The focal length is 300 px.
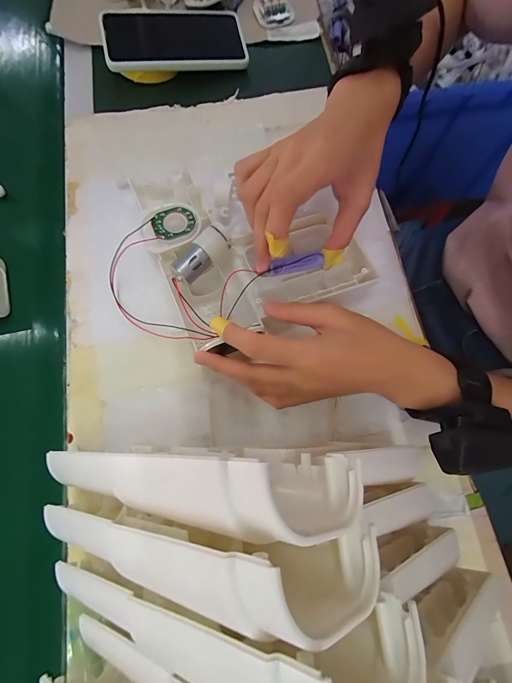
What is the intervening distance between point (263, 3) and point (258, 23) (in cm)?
2.7

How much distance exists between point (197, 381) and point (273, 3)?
50.2cm

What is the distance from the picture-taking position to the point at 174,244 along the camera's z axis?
0.276m

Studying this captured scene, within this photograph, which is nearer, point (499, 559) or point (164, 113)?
point (499, 559)

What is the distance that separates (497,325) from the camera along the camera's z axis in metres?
0.333

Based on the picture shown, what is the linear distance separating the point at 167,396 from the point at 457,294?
35.1 cm

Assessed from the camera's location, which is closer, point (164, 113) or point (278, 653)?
point (278, 653)

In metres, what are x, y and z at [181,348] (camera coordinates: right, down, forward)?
(-0.071, 0.007, 0.285)

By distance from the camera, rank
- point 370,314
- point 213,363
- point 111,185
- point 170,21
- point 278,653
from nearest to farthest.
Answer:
1. point 278,653
2. point 213,363
3. point 370,314
4. point 111,185
5. point 170,21

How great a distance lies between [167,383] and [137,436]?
51mm

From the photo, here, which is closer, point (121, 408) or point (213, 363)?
point (213, 363)

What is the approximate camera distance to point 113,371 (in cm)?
27.4

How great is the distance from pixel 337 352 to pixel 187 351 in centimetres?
14.4

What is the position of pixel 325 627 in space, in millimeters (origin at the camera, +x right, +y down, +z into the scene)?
(22, 92, 95)

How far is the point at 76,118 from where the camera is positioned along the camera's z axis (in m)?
0.357

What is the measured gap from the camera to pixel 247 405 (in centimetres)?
27.2

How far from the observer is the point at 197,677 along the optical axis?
11.5cm

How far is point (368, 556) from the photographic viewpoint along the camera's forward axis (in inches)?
4.70

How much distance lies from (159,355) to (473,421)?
253 millimetres

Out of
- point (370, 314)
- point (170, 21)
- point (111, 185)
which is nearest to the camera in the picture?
point (370, 314)

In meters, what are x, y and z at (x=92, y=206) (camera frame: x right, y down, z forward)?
(-0.179, -0.147, 0.327)

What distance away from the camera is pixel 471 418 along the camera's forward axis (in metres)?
0.205

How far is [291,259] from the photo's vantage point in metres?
0.246
